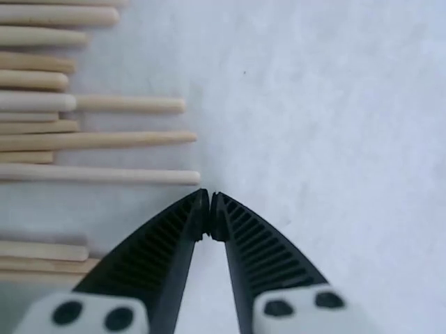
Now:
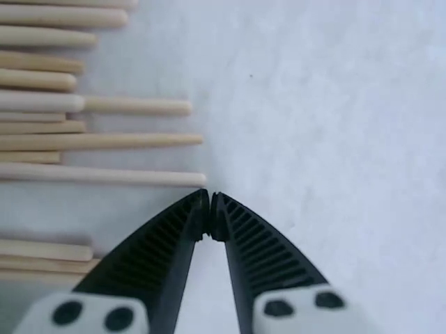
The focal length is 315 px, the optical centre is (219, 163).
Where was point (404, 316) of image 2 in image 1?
[404, 312]
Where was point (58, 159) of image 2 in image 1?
[51, 159]
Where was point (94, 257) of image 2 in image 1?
[90, 257]
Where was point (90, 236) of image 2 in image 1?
[85, 236]
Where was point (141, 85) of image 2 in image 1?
[134, 83]
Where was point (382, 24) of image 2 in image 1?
[376, 17]
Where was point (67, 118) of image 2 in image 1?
[60, 118]
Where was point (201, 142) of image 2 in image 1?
[196, 139]
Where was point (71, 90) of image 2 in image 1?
[63, 89]
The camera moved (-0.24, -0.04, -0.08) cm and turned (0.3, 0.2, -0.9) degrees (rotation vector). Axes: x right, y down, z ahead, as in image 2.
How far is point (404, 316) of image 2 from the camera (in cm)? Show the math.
In image 1: (404, 312)
Lens distortion: small
With the camera's turn undone = (404, 312) rotated by (-0.3, -0.2, 0.9) degrees = (401, 317)
Shift in x = 401 − 404 = -3 px, too small to triangulate
Depth ≈ 15.6 cm
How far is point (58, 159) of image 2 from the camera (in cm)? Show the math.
In image 1: (51, 159)
Lens distortion: small
With the camera's turn undone = (51, 159) rotated by (-0.3, -0.2, 0.9) degrees = (50, 158)
Shift in x = 50 − 58 = -8 px, too small to triangulate
Depth ≈ 11.6 cm
